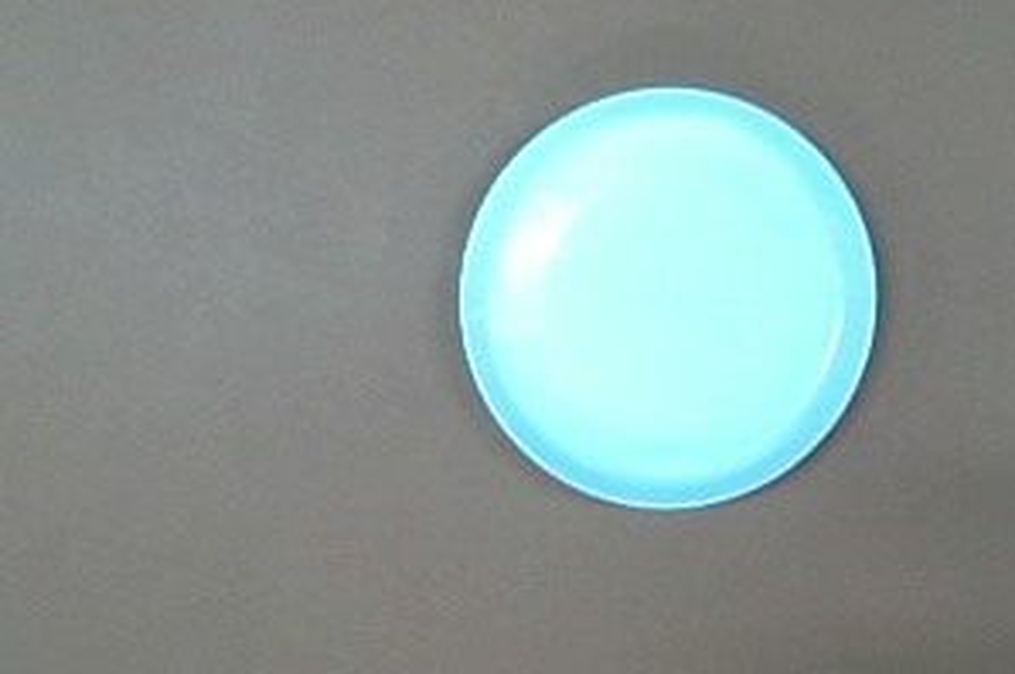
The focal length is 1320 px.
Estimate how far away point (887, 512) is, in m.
0.616
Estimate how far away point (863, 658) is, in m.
0.627
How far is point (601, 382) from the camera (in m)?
0.608
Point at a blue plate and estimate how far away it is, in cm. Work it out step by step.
Position in the image: (672, 287)
Opposite edges: (667, 90), (667, 508)
Span in pixels = 508 − 90 = 418 px
True span ≈ 18.6 cm
Distance from the camera = focal length × true span / span in pixels = 1320 × 18.6 / 418 = 58.7 cm
